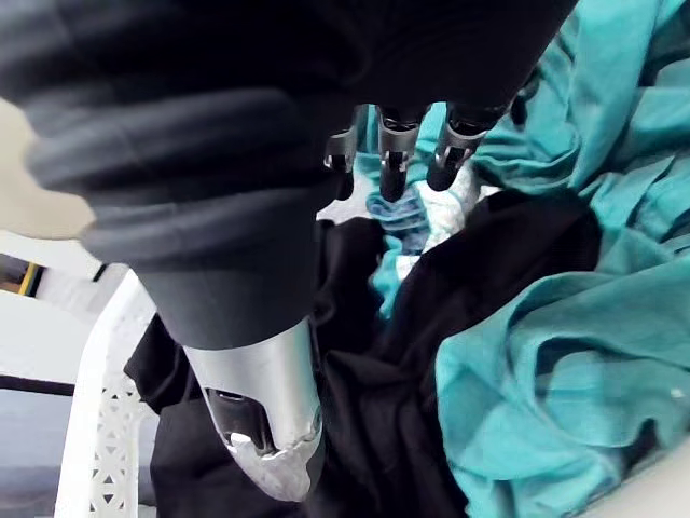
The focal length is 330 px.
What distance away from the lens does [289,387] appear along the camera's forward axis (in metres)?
0.07

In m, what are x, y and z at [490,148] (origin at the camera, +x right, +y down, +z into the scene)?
(0.101, -0.082, 0.215)

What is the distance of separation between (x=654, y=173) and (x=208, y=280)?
0.725ft

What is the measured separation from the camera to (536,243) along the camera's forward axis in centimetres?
18.5

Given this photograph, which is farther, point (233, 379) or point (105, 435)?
point (105, 435)

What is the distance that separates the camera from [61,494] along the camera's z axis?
0.516 ft

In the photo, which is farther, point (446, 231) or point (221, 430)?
point (446, 231)

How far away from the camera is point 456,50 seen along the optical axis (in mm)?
64

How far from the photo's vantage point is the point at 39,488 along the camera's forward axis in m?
0.28

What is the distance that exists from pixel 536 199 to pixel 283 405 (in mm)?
205

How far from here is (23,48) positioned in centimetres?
3.9

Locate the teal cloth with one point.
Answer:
(561, 357)

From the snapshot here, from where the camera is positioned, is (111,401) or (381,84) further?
(111,401)

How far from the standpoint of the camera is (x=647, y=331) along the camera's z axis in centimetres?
12.8

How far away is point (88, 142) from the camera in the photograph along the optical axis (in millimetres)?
46

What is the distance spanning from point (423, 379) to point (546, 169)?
0.15 metres

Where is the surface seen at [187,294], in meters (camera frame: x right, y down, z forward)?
(-0.030, 0.004, 0.064)

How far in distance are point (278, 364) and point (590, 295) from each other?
0.470 ft
